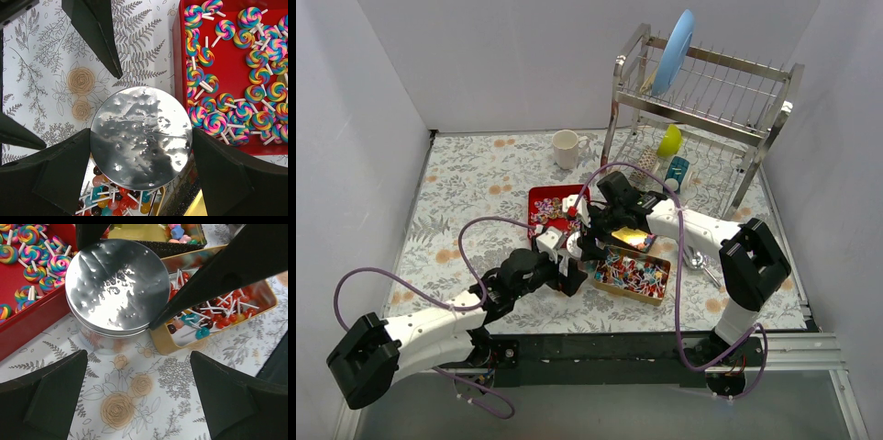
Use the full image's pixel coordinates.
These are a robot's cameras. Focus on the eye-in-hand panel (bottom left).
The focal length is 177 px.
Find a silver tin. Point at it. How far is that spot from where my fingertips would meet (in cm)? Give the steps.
Where the fingertips would meet: pixel (138, 355), depth ~ 14.9 cm
Silver tin: pixel (117, 286), depth ~ 13.8 cm
Ahead = object depth - fingertip depth = 13.8 - 14.9 = -1.1 cm
Right of the fingertips ~ -1.7 cm
Down from the fingertips ~ -5.5 cm
Distance = sqrt(ahead**2 + right**2 + down**2) = sqrt((-1.1)**2 + (-1.7)**2 + (-5.5)**2) = 5.9 cm
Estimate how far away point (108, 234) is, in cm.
27.2
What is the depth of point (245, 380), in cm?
8.5
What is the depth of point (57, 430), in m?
0.098
